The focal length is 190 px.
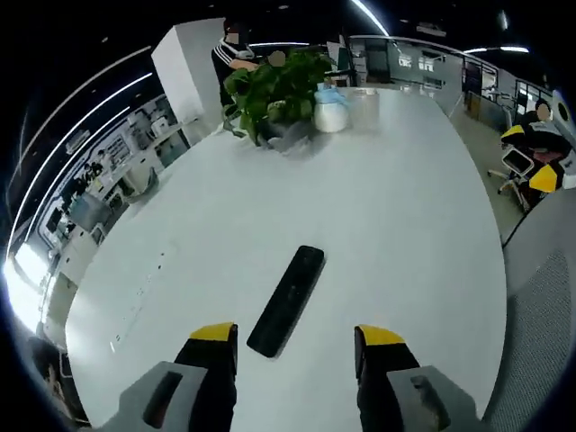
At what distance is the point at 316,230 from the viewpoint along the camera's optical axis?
0.968 ft

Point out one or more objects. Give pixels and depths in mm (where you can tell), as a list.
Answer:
- grey mesh chair [540,297]
- white table [396,216]: 278 mm
- slim black remote control [287,300]: 225 mm

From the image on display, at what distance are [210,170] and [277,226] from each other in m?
0.377

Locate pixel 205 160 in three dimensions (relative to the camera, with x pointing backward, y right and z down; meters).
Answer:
(-0.611, -0.341, -0.261)

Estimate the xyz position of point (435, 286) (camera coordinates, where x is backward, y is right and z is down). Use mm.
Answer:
(-194, 180, 72)

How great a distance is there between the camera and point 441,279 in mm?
196

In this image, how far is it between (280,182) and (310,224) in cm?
14.5

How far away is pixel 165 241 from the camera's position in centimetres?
36.7

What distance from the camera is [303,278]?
23.9cm

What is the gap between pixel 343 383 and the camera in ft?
0.501

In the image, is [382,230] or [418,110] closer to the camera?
[382,230]

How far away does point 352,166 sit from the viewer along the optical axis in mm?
384

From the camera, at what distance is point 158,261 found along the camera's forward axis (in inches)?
13.05

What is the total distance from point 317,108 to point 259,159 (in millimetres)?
226

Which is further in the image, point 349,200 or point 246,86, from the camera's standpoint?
point 246,86

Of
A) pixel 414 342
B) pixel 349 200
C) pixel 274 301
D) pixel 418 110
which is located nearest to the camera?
pixel 414 342

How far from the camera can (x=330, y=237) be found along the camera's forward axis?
11.08 inches

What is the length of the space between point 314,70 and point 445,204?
0.503 m
